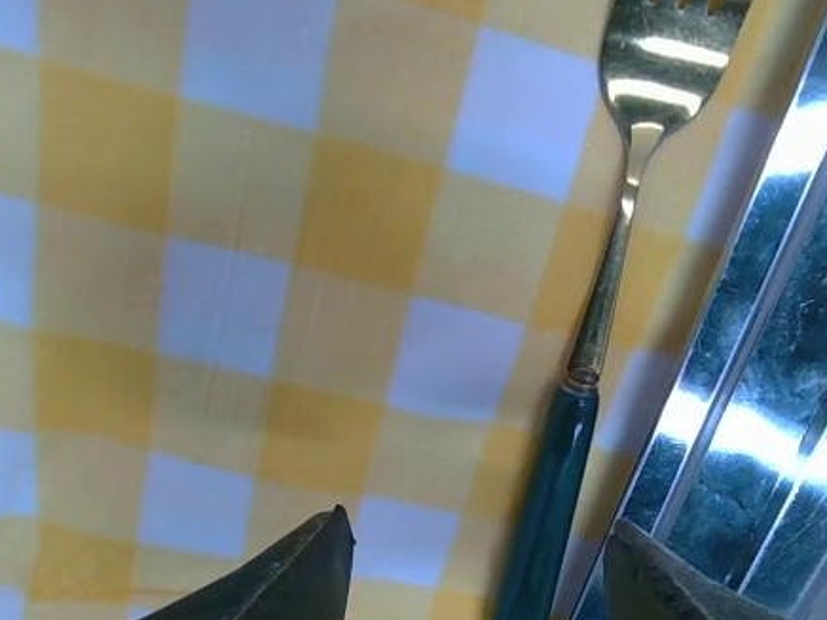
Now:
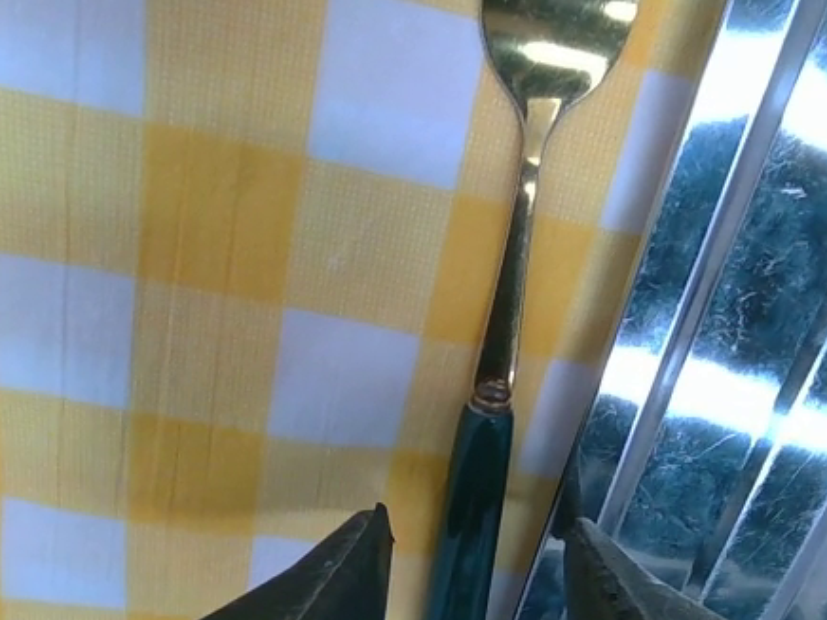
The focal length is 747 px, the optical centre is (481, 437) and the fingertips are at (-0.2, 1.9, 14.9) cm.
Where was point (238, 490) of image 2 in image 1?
[354, 453]
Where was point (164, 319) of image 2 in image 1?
[310, 301]
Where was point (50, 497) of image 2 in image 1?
[191, 453]
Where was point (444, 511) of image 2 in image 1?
[530, 480]
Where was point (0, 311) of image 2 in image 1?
[175, 289]
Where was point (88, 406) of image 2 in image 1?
[235, 374]
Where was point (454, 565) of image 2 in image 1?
[535, 530]
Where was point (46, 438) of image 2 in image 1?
[196, 401]
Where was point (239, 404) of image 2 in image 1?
[365, 378]
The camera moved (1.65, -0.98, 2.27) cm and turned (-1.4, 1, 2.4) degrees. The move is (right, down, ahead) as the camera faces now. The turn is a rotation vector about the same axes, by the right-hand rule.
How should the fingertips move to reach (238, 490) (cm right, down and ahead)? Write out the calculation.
In image 1: (354, 453)
Lens distortion: small
Without the rotation = (354, 453) rotated by (1.4, -1, -2.4) degrees = (341, 440)
Shift in x = 341 − 238 = 103 px
Pixels from centre = 341 − 481 = -140 px
Depth = (focal length × move right − pixels from centre × move ahead) ÷ shift = (747 × 1.65 − (-140) × 2.27) ÷ 103 = (1232.55 − (-317.8)) ÷ 103 = 1550.35 ÷ 103 = 15.1 cm
Right of the camera = (x − centre x) × depth ÷ focal length = (238 − 481) × 15.1 ÷ 747 = -4.9 cm
Down from the camera = (y − centre y) × depth ÷ focal length = (490 − 437) × 15.1 ÷ 747 = 1.1 cm
Offset = (right, down, depth) − fingertips = (-4.9, 1.1, 15.1) − (-0.2, 1.9, 14.9) = (-4.7, -0.8, 0.2) cm
Is that point where the fingertips would close? maybe
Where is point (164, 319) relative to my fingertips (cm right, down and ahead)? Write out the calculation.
In image 1: (310, 301)
Lens distortion: small
Without the rotation = (310, 301) rotated by (1.4, -1, -2.4) degrees = (289, 289)
Shift in x = 289 − 164 = 125 px
Pixels from centre = 289 − 481 = -192 px
Depth = (focal length × move right − pixels from centre × move ahead) ÷ shift = (747 × 1.65 − (-192) × 2.27) ÷ 125 = (1232.55 − (-435.84)) ÷ 125 = 1668.39 ÷ 125 = 13.3 cm
Right of the camera = (x − centre x) × depth ÷ focal length = (164 − 481) × 13.3 ÷ 747 = -5.6 cm
Down from the camera = (y − centre y) × depth ÷ focal length = (319 − 437) × 13.3 ÷ 747 = -2.1 cm
Offset = (right, down, depth) − fingertips = (-5.6, -2.1, 13.3) − (-0.2, 1.9, 14.9) = (-5.4, -4.0, -1.6) cm
Is that point where the fingertips would close? no
